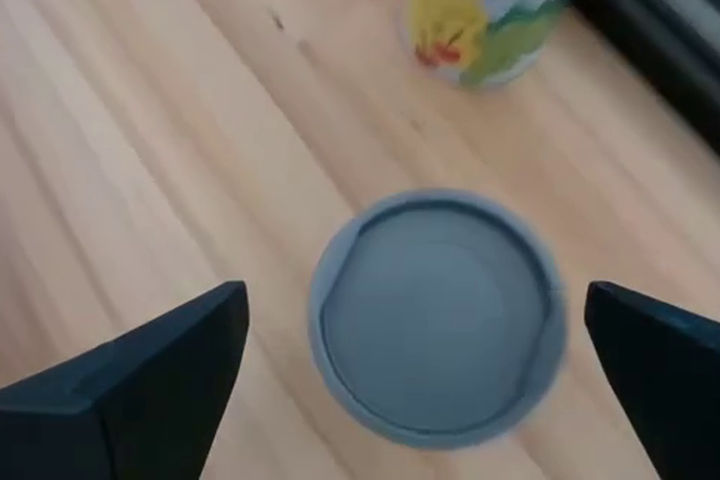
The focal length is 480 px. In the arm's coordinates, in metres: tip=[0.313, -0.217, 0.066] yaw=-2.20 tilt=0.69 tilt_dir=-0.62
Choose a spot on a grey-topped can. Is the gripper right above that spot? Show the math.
Grey-topped can: pixel (437, 314)
Going straight down, the gripper lands at: (418, 313)
Offset right in the image ≈ 0.006 m
Offset up in the image ≈ -0.001 m
Image right, in the arm's axes = (cos(yaw), sin(yaw)) = (cos(-2.20), sin(-2.20)) = (-0.589, -0.808)
Image up, in the arm's axes = (-sin(yaw), cos(yaw)) = (0.808, -0.589)
Move = offset right × image right + offset up × image up = 0.006 × (-0.589, -0.808) + (-0.001) × (0.808, -0.589) = (-0.004, -0.004) m
Target = tip + move = (0.313, -0.217) + (-0.004, -0.004) = (0.309, -0.221) m
Distance to move = √((-0.004)² + (-0.004)²) = 0.006 m
Lined up (within 0.02 m)? 0.006 < 0.02, so yes
